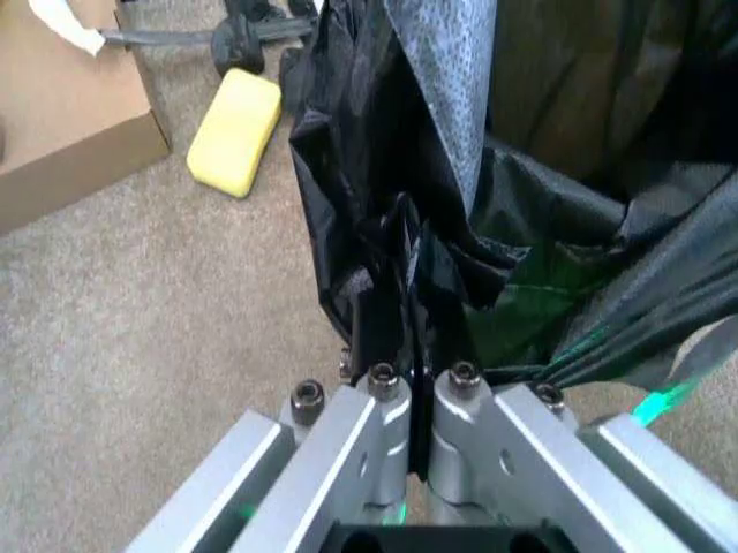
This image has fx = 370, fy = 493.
<question>Order point 318,227 and point 512,439 by distance to the camera: which is closest?</question>
<answer>point 512,439</answer>
<question>Distance from point 157,300 to point 166,245? Round it. Say it as you would aloud.</question>
<answer>two inches</answer>
<question>Guess how far point 104,277 is from the lens. Round it. Say it as you would aloud.</question>
<answer>seventeen inches</answer>
<question>what depth is point 166,245 at
Round it. Say it as you would aloud.</question>
<answer>seventeen inches</answer>
<question>Give me the range from the camera to point 51,226. Round it. Say it as you would aloud.</question>
<answer>seventeen inches</answer>
<question>Point 157,300 — depth? Round it. Say it as you would aloud.</question>
<answer>seventeen inches</answer>
